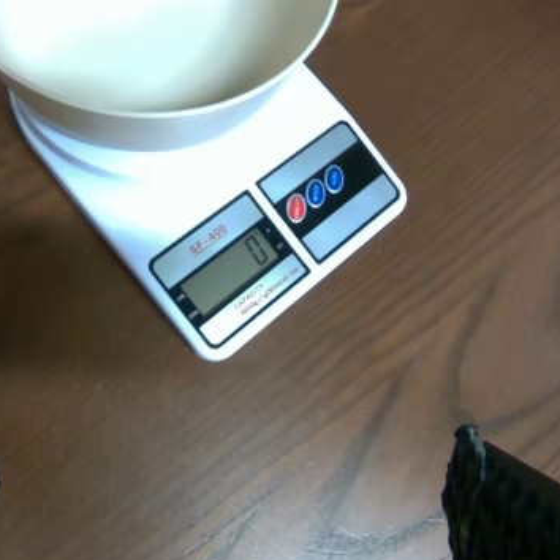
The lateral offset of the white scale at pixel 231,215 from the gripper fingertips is 4 mm right.
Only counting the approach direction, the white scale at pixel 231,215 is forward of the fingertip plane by 190 mm.
